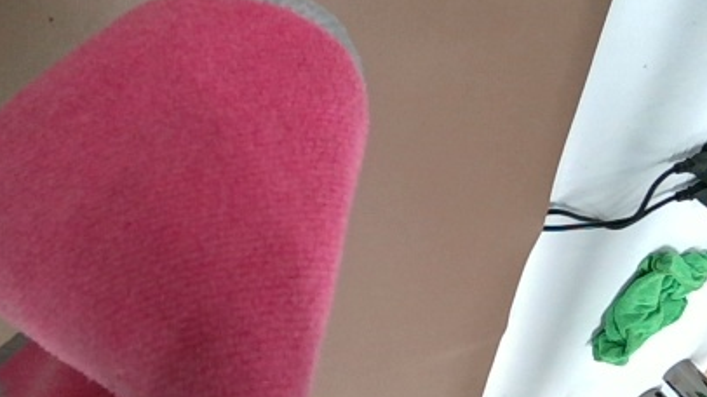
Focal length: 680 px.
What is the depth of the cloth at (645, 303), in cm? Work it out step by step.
Real size ≈ 20.8 cm
Endpoints: (594, 355), (699, 250)
Size in pixels = √((699 - 594)² + (355 - 250)²) = 148 px
Distance = focal length × real size / size in pixels = 680 × 20.8 / 148 = 95.6 cm
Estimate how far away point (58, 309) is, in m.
0.134
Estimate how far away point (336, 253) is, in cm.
14.5
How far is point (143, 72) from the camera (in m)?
0.143
